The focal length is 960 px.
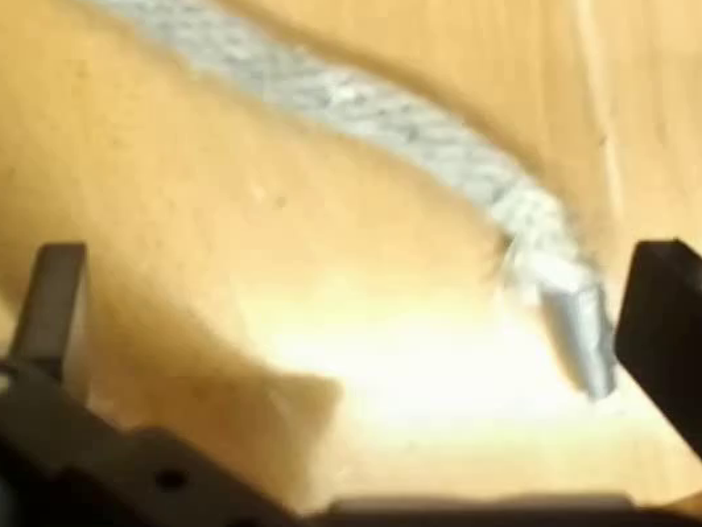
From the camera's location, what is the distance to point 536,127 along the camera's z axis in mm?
321

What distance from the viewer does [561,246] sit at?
0.329m

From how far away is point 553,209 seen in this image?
324 mm

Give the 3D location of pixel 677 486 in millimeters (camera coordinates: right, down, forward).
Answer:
(117, 81, 379)

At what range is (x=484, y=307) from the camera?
33.3 centimetres

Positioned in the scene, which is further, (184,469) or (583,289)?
(583,289)

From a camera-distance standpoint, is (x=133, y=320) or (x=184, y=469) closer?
(x=184, y=469)

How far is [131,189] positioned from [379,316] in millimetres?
92

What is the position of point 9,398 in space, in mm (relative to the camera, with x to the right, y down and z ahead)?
(-39, 15, 106)

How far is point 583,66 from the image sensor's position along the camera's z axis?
12.57 inches

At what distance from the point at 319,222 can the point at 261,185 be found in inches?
0.89

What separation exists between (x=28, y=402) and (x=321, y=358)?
22.0 cm

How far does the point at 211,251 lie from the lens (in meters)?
0.304

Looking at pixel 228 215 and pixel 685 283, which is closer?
pixel 685 283

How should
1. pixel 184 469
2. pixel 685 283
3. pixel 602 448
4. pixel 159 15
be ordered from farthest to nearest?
1. pixel 602 448
2. pixel 159 15
3. pixel 685 283
4. pixel 184 469

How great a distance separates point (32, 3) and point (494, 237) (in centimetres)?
16.4

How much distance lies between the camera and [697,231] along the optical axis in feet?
1.156

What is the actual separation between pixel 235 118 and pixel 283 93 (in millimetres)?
16

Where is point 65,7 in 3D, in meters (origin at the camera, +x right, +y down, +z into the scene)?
(-0.083, -0.075, 0.271)

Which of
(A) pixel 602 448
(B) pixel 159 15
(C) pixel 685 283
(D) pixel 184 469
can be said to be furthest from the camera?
(A) pixel 602 448

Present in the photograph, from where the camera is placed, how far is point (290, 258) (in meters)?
0.311

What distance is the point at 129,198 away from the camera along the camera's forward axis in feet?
0.960

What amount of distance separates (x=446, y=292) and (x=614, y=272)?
2.35 inches
